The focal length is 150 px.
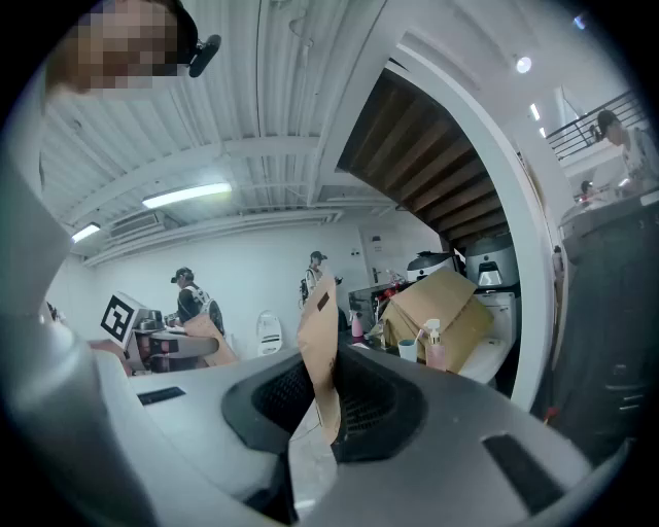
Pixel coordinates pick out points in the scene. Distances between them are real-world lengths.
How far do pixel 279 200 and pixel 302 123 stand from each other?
58.76 inches

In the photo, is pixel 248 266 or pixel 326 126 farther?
pixel 248 266

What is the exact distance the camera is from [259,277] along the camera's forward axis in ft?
8.581

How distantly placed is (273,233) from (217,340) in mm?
2863

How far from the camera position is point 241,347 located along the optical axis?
227.5 centimetres

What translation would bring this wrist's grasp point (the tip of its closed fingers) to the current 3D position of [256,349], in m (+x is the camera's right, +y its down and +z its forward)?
(-1.259, 1.389, 2.240)

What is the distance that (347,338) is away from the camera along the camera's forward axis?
1.116 metres

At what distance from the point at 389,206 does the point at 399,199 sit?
3.824 feet

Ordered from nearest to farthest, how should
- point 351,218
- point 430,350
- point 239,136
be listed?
point 430,350
point 239,136
point 351,218

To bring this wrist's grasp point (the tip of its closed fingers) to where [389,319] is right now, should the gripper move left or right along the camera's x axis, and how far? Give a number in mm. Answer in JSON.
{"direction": "right", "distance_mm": 339}

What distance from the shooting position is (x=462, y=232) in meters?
2.029

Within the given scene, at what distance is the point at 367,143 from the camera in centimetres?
146.3

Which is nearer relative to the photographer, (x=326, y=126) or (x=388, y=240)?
(x=326, y=126)

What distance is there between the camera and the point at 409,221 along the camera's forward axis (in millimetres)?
3809

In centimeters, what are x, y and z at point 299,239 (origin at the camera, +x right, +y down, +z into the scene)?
(-60.3, -51.8, 294.3)

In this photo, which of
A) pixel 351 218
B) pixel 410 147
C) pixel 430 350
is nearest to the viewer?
pixel 430 350

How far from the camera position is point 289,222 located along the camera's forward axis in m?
2.783

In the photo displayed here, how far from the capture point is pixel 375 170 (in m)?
1.760

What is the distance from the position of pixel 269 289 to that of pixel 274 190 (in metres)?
1.694

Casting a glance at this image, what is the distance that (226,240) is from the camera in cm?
254.8

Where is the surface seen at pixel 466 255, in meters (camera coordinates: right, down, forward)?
(1.331, -0.100, 1.222)

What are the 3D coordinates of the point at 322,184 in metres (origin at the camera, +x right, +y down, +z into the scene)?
(-0.107, -1.172, 2.079)

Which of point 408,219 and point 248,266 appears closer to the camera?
point 248,266

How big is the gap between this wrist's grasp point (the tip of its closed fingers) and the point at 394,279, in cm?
147.7

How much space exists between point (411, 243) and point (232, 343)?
4398 mm

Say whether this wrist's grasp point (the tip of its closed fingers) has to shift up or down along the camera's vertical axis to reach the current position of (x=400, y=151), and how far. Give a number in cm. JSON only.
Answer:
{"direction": "up", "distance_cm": 135.6}

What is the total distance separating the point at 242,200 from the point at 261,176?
63.5cm
